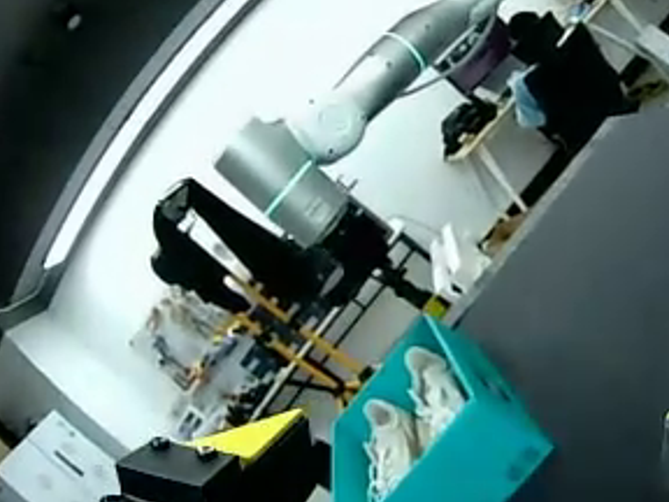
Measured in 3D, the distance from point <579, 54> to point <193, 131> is 8.4 ft.
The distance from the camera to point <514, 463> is 1.8 ft.
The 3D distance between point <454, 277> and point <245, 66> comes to 6.7 ft.
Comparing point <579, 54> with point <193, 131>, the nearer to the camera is point <579, 54>.
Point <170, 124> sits 11.0 ft from the camera.
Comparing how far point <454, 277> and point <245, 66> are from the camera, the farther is point <245, 66>.
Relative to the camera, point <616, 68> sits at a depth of 10.0 ft.
